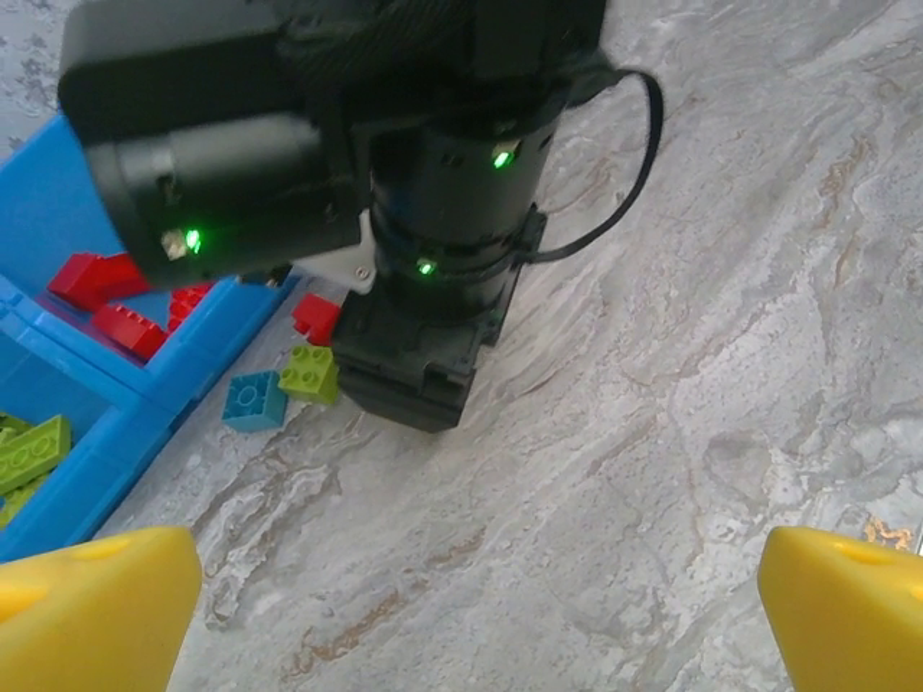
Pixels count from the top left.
With the gripper held still, toward which side of the image should the light blue square plastic brick seen at 254,407 be moved to come in line with it?
Answer:
right
From the camera's view, is the gripper positioned to the right of the green brick seen at 309,375? Yes or no?
Answer:
yes
